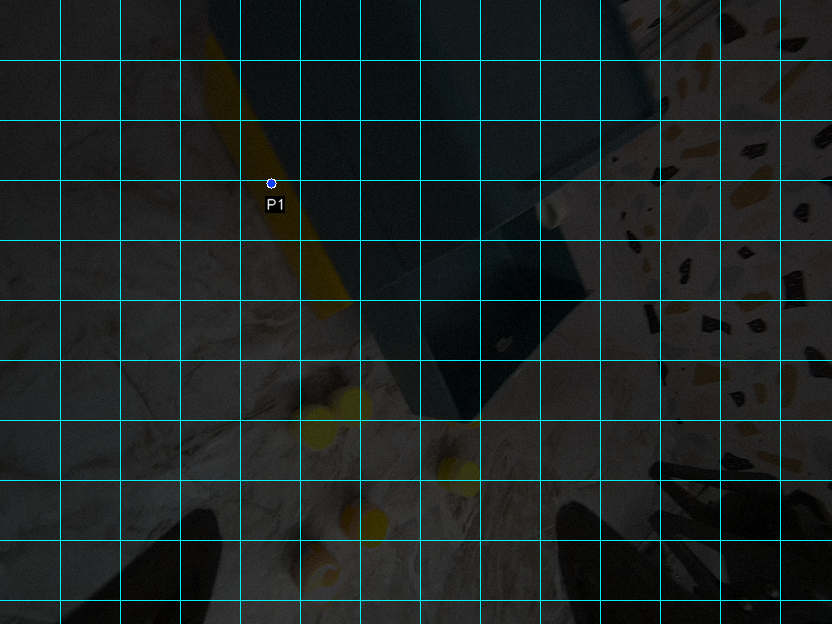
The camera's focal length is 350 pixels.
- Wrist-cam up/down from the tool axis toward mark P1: up
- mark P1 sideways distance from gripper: 3.5 inches left
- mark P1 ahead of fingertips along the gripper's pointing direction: 8.7 inches
